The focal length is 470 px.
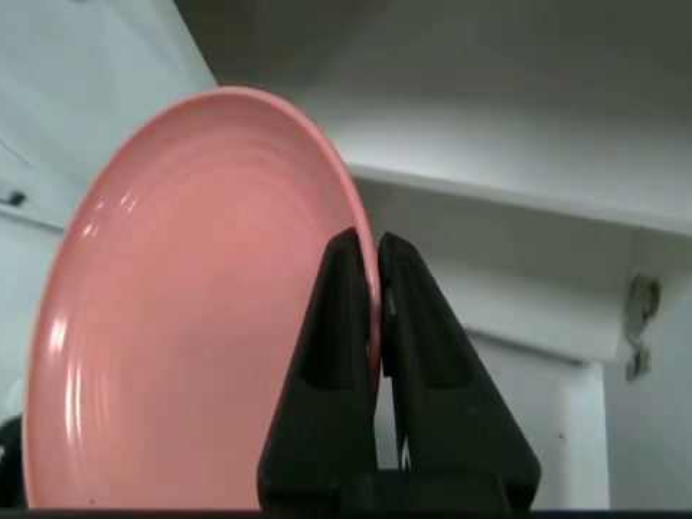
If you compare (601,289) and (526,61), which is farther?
(601,289)

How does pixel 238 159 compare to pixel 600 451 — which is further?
pixel 600 451

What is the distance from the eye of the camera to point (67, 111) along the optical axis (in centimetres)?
40.5

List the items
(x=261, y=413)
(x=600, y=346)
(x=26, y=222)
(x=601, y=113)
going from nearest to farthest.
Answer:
(x=261, y=413)
(x=601, y=113)
(x=600, y=346)
(x=26, y=222)

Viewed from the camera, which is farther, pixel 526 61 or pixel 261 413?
pixel 526 61

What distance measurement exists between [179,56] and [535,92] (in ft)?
0.837

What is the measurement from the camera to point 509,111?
0.358 metres

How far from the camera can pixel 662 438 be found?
0.399m

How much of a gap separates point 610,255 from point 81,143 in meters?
0.584

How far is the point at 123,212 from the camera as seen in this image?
0.605ft

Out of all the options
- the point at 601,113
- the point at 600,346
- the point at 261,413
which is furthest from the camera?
the point at 600,346

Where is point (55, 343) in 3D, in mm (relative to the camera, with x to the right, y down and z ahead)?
(-114, 33, 184)

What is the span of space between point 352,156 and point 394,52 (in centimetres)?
11.0

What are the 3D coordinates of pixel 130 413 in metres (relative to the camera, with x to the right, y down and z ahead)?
(-0.078, 0.056, 0.170)

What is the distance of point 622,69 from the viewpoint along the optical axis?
0.348m

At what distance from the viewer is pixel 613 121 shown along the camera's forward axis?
33.3 centimetres

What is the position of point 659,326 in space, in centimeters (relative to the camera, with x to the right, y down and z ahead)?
(28.0, 6.0, 42.7)

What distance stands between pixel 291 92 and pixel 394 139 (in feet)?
0.370

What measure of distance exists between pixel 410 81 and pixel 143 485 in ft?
1.137

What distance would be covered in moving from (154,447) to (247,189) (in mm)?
94

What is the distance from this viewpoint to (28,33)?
32.5 centimetres

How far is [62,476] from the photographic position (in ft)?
0.542

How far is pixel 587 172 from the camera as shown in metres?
0.323
